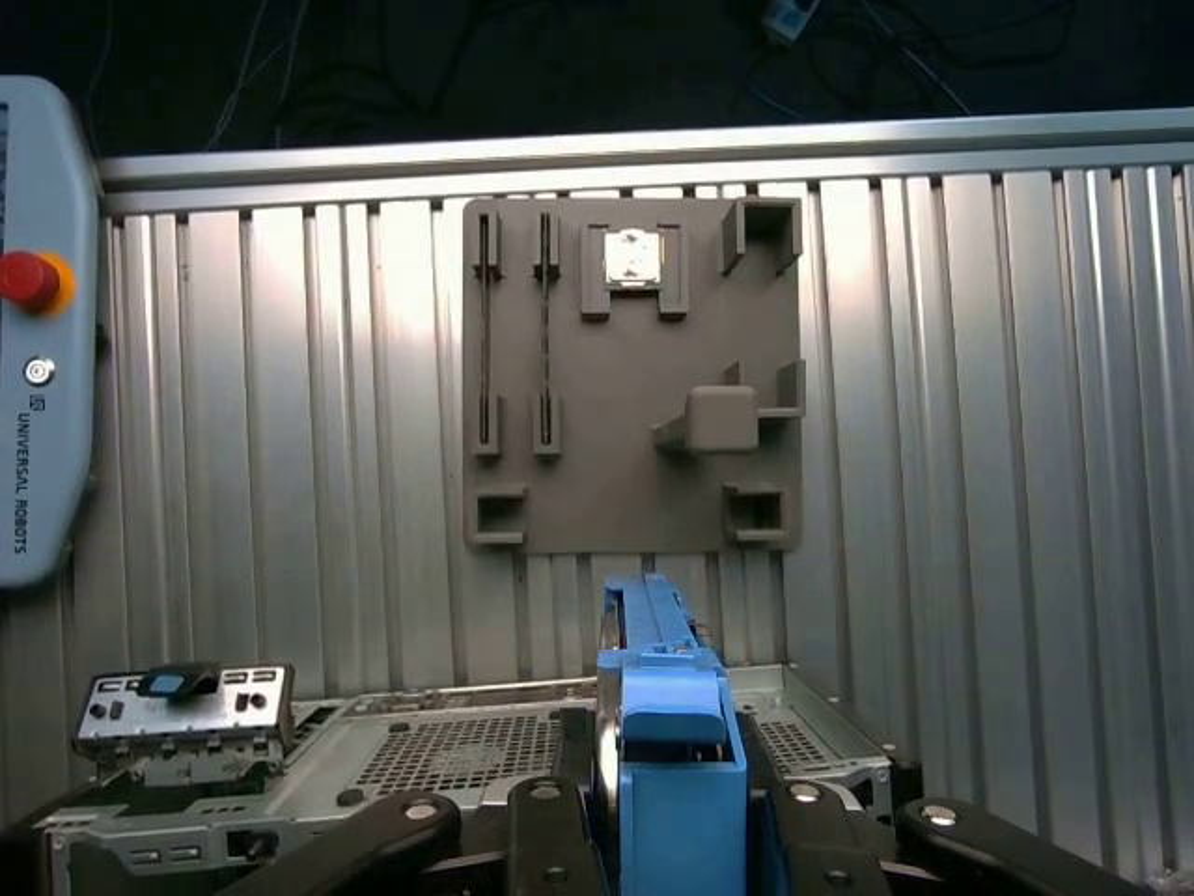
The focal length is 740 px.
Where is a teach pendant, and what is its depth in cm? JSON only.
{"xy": [36, 335], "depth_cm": 41.7}
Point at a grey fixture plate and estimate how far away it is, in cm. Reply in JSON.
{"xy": [633, 372], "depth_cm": 45.1}
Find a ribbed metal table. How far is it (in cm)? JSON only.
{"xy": [971, 372], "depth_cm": 46.2}
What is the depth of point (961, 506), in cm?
45.9
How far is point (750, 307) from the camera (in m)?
0.46
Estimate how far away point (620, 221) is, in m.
0.45
